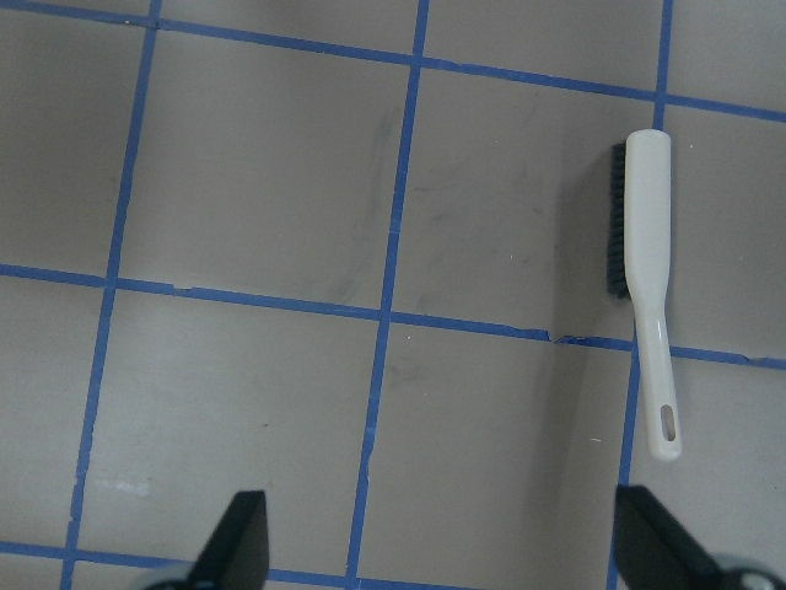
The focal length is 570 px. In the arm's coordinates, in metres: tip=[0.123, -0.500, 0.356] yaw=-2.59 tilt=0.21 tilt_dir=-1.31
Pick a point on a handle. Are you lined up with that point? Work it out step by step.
Handle: pixel (661, 417)
Spot straight below the gripper: (387, 400)
Error right in the image ≈ 0.219 m
Error up in the image ≈ -0.013 m
Image right, in the arm's axes = (cos(yaw), sin(yaw)) = (cos(-2.59), sin(-2.59)) = (-0.852, -0.524)
Image up, in the arm's axes = (-sin(yaw), cos(yaw)) = (0.524, -0.852)
Move = error right · image right + error up · image up = 0.219 · (-0.852, -0.524) + (-0.013) · (0.524, -0.852) = (-0.193, -0.104) m
Goal = tip + move = (0.123, -0.500) + (-0.193, -0.104) = (-0.070, -0.604) m
Distance to move = √((-0.193)² + (-0.104)²) = 0.219 m
Lined up (within 0.02 m)? 0.219 ≥ 0.02, so no
